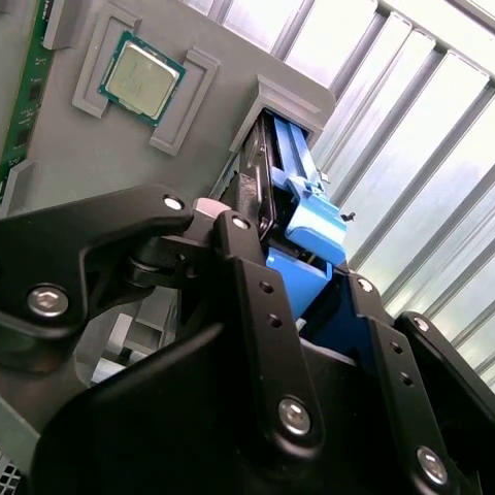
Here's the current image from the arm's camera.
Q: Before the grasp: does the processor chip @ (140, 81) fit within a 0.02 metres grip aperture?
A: No
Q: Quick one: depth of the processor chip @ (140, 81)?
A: The depth is 0.222 metres.
